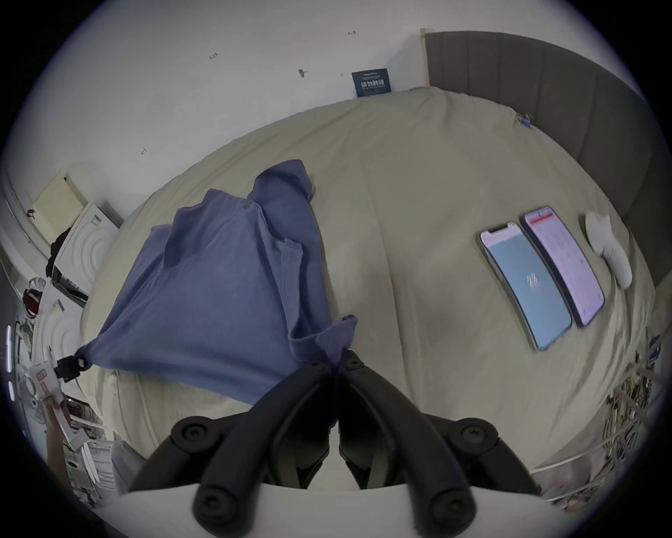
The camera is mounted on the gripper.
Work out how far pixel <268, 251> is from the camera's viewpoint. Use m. 0.23 m.
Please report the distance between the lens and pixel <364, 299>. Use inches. 7 in.
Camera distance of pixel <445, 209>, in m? 0.21 m.
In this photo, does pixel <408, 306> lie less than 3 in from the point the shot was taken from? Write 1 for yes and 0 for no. 0
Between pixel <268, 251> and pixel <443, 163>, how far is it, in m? 0.29 m.
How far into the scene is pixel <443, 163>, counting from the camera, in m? 0.26 m.
